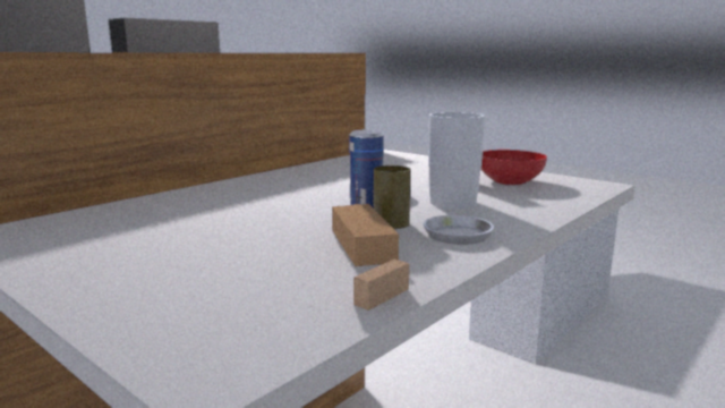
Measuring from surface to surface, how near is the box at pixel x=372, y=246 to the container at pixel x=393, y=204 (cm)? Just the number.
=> 1.5
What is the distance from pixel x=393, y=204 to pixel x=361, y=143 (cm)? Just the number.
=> 10.7
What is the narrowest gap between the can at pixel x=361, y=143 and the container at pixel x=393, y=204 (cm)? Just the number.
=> 0.6
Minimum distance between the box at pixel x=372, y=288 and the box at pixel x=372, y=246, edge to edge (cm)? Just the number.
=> 6.4
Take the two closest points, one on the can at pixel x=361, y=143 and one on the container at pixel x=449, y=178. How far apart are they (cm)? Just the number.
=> 9.6
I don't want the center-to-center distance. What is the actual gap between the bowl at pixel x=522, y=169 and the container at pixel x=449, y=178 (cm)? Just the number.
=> 10.0
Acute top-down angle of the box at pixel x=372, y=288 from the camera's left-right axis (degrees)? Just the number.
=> 49
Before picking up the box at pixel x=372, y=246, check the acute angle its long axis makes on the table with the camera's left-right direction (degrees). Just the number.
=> 76
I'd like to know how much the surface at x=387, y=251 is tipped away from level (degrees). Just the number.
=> 90
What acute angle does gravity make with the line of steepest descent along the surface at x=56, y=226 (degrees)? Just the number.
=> 90
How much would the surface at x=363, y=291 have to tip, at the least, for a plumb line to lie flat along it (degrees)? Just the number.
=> 0
